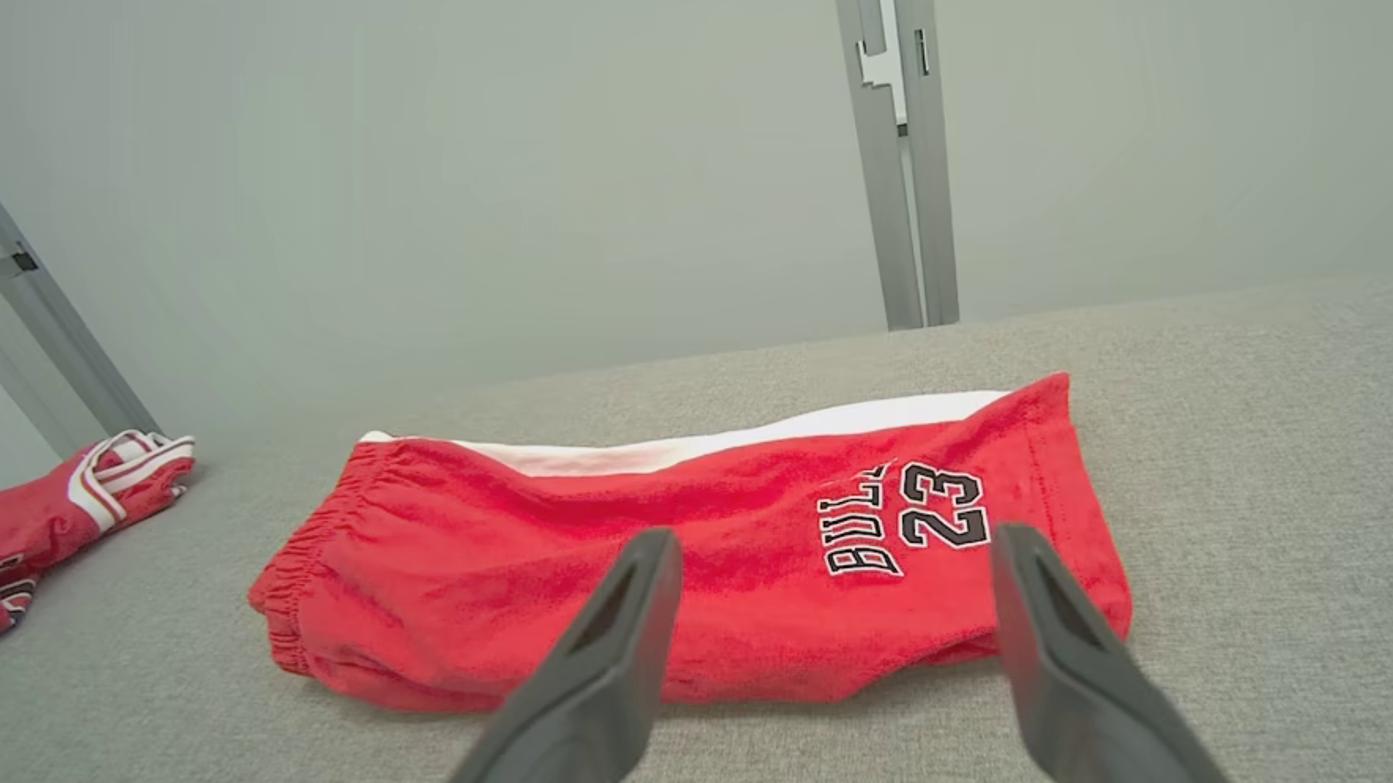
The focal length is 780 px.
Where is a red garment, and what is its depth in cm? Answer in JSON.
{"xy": [840, 507], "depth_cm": 28.5}
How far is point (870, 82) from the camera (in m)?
0.682
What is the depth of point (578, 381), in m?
0.517
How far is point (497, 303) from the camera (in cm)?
84.7
